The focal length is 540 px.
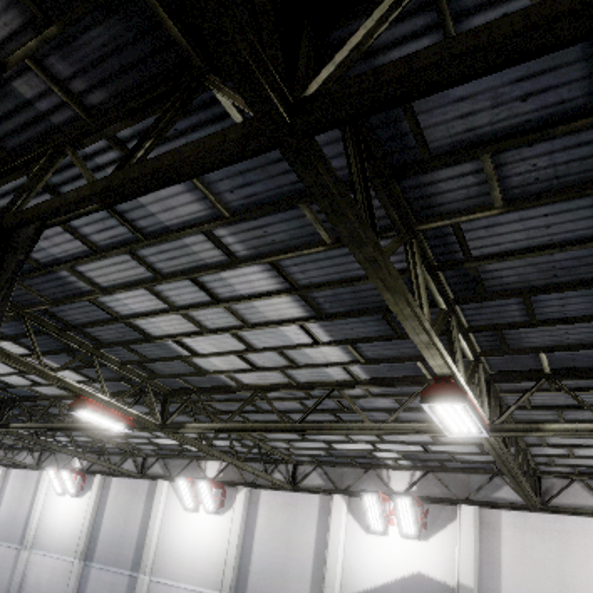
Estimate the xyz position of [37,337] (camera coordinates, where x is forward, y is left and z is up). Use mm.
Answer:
(11499, 5940, -914)

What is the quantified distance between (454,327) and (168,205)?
14.5 ft

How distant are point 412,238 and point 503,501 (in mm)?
12373

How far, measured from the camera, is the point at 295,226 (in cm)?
704

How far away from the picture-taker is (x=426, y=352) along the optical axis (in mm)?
7099

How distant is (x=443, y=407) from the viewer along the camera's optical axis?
7973 millimetres

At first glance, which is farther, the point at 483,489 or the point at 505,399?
the point at 483,489

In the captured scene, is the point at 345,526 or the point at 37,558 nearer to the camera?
the point at 345,526

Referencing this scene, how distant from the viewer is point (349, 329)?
9.43m

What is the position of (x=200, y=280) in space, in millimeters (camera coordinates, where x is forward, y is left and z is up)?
(8459, 1551, 232)

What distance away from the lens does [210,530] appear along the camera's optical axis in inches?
769

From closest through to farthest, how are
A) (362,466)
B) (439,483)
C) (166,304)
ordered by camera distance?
(166,304), (439,483), (362,466)

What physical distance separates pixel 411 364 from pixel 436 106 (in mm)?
5979

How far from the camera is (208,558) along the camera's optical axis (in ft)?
62.2

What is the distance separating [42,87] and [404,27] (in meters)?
3.40

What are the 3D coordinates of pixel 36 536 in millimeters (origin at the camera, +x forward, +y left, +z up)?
(23337, 12757, -11784)

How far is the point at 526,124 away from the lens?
5463 millimetres

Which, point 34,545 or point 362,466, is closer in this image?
point 362,466

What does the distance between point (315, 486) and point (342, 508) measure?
140 cm

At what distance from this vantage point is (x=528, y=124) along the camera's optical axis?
5.47 metres

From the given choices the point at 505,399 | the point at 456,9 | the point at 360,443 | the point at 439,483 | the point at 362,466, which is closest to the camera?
the point at 456,9

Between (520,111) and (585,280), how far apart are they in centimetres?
309

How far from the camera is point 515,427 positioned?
381 inches
